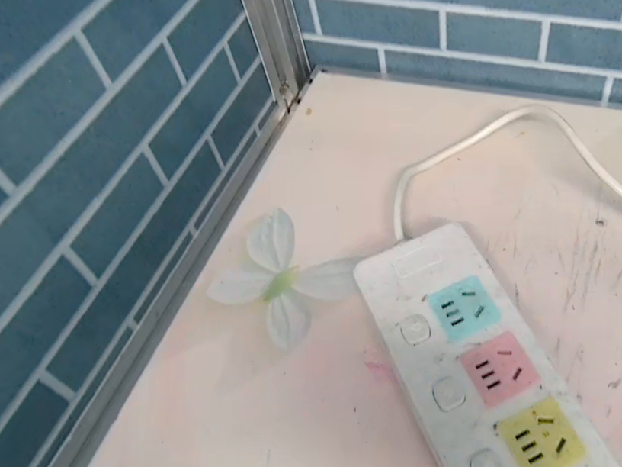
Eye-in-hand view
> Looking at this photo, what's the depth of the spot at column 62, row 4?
36.1 cm
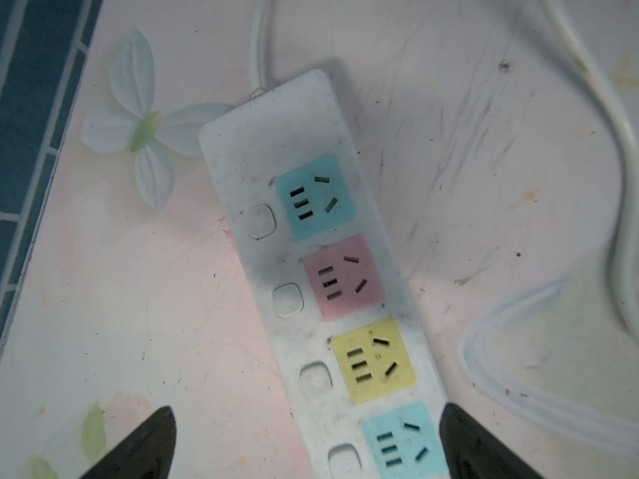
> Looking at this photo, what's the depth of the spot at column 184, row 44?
19.2 cm
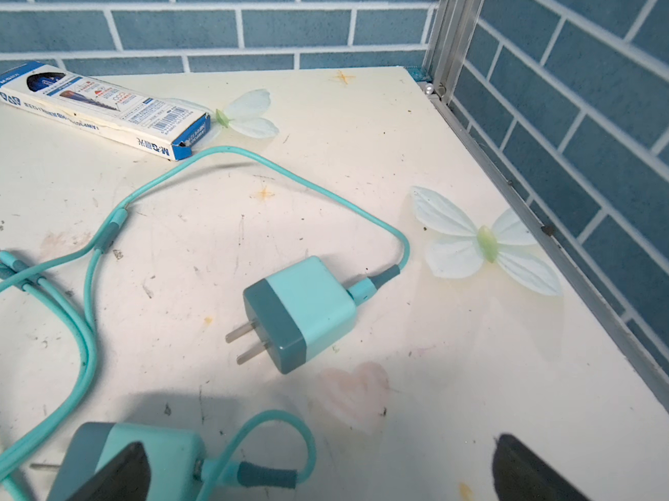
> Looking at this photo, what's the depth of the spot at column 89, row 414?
15.0 cm
